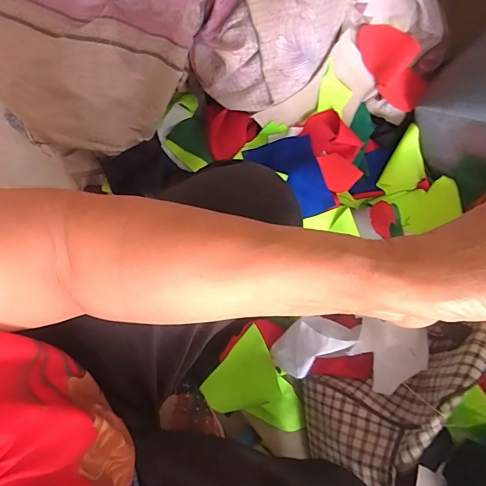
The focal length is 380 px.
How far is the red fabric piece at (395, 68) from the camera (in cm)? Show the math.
Opposite edges: (367, 24), (409, 112)
True size ≈ 15.6 cm
Apparent size = √((409 - 367)² + (112 - 24)²) = 98 px
Depth = focal length · true size / apparent size = 380 · 15.6 / 98 = 60.5 cm
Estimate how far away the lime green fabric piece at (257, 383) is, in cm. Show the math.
Opposite edges: (254, 321), (297, 431)
True size ≈ 19.8 cm
Apparent size = √((297 - 254)² + (431 - 321)²) = 118 px
Depth = focal length · true size / apparent size = 380 · 19.8 / 118 = 63.8 cm
